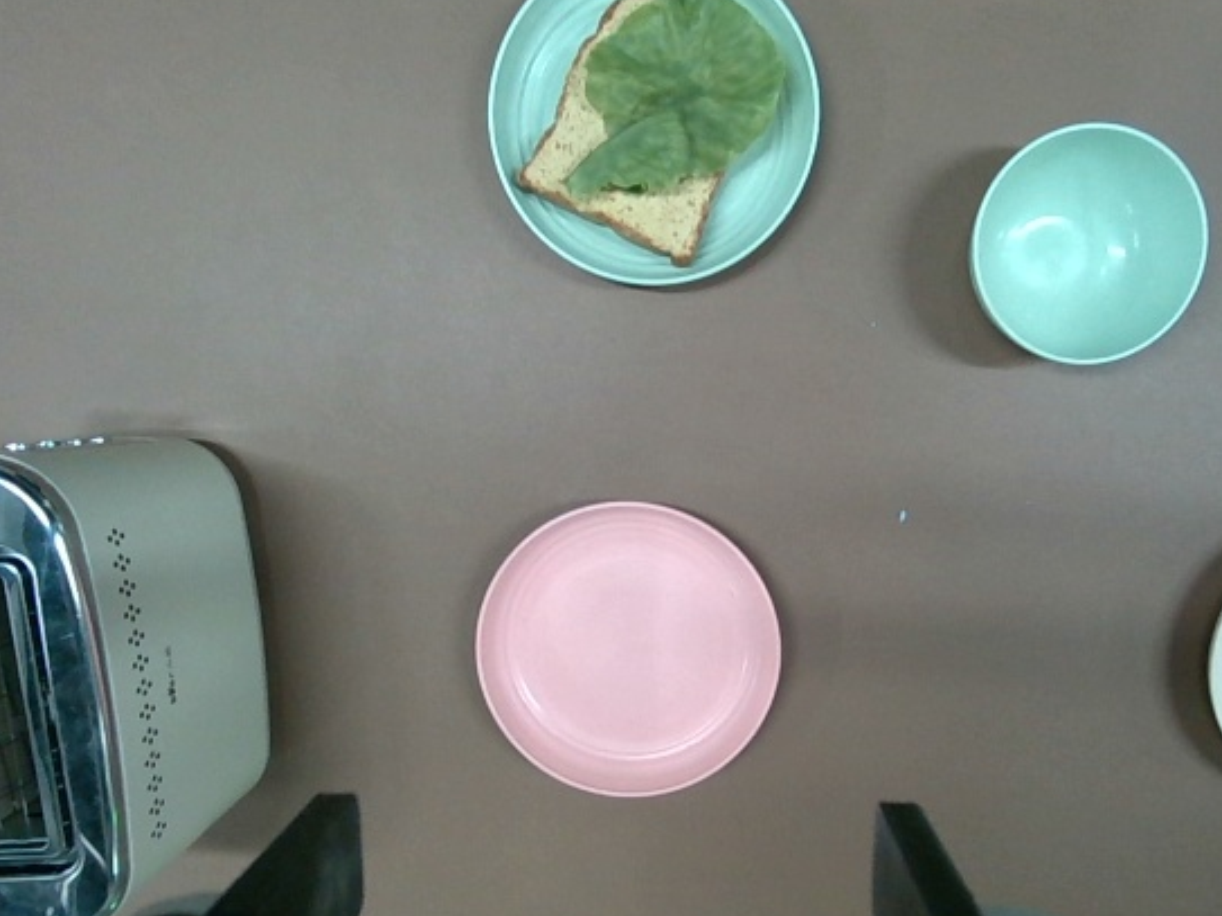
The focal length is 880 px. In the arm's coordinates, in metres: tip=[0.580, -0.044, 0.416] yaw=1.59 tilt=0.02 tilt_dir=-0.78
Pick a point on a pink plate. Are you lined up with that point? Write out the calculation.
Pink plate: at (629, 647)
Where the gripper would land: (668, 550)
Gap right in the image ≈ -0.027 m
Gap up in the image ≈ -0.065 m
Image right, in the arm's axes = (cos(yaw), sin(yaw)) = (cos(1.59), sin(1.59)) = (-0.019, 1.000)
Image up, in the arm's axes = (-sin(yaw), cos(yaw)) = (-1.000, -0.019)
Move = gap right × image right + gap up × image up = -0.027 × (-0.019, 1.000) + (-0.065) × (-1.000, -0.019) = (0.066, -0.026) m
Goal = tip + move = (0.580, -0.044) + (0.066, -0.026) = (0.646, -0.070) m
Length of the move = √(0.066² + (-0.026)²) = 0.071 m
Lined up (within 0.02 m)? 0.071 ≥ 0.02, so no
